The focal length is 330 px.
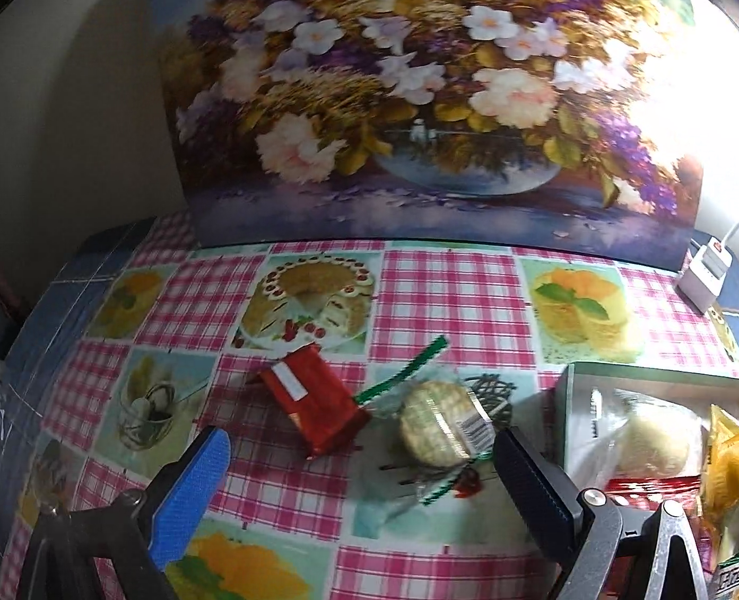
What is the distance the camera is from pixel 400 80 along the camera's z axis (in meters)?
0.24

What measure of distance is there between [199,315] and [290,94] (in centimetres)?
23.2

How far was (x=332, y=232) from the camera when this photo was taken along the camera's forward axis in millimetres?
332

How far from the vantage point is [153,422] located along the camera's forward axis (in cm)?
21.4

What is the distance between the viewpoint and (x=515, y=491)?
0.08m

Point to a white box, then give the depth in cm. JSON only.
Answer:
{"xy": [579, 397], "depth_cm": 18.2}

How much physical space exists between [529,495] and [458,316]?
0.18 m

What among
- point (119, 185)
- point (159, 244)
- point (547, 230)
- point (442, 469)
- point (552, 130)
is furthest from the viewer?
point (119, 185)

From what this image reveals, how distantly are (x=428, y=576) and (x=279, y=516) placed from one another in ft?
0.32

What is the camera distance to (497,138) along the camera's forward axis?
25.0 centimetres

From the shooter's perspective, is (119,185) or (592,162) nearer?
(592,162)

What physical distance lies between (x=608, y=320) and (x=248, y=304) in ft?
1.08

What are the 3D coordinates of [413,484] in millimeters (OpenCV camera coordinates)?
(27, 109, 171)

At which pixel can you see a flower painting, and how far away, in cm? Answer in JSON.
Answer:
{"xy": [414, 106], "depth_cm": 24.9}

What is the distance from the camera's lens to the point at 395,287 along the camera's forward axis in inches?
11.02

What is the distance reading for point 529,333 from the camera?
0.765 feet

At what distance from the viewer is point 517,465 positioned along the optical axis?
8.6 cm

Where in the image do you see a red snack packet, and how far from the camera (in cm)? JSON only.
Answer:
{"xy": [316, 405], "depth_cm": 18.8}

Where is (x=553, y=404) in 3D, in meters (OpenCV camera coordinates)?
(0.129, 0.069, 0.192)

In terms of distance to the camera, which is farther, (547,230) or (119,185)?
(119,185)
